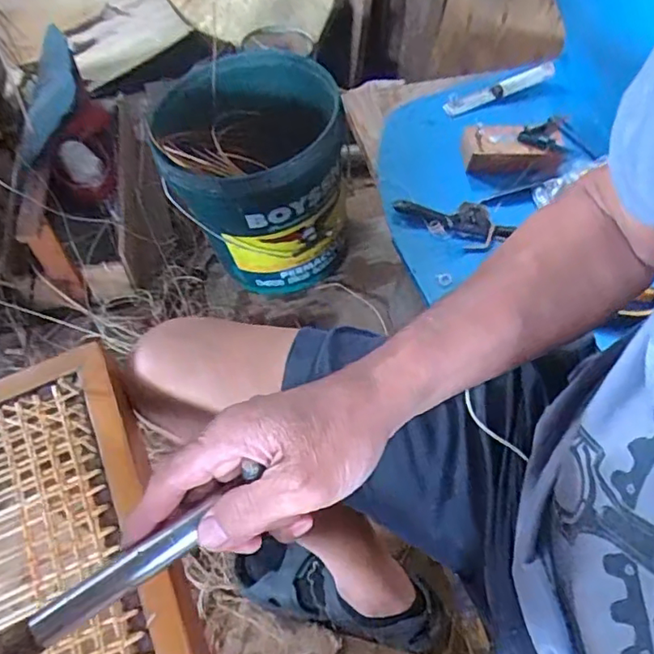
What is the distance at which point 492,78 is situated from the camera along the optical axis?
0.860 meters

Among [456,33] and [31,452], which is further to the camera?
[456,33]

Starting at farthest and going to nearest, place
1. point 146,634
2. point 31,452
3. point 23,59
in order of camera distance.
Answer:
point 23,59, point 31,452, point 146,634

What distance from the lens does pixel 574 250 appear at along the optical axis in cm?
35.6

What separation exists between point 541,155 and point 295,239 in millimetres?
399

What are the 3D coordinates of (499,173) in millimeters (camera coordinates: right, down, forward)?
(230, -205, 763)

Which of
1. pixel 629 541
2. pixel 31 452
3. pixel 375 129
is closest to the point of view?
pixel 629 541

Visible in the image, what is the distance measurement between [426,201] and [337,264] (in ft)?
1.270

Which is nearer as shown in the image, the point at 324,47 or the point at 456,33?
the point at 456,33

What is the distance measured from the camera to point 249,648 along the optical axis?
0.772 meters

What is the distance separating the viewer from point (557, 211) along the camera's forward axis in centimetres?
38.5

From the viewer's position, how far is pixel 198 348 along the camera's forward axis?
506mm

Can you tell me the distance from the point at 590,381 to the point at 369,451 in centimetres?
20.7

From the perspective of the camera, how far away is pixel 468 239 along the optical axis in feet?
2.370

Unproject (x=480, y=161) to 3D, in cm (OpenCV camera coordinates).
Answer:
(20.3, -21.9, 75.8)

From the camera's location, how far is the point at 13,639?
289 millimetres

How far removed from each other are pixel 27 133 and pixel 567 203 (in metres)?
1.052

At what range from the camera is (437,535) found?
0.454 m

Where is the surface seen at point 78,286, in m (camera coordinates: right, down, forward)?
(-0.466, -0.075, 1.075)

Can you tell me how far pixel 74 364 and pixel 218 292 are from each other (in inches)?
24.84

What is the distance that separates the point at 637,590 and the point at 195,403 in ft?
1.116

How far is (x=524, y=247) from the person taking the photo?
36.6 centimetres

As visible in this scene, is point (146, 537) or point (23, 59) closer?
point (146, 537)
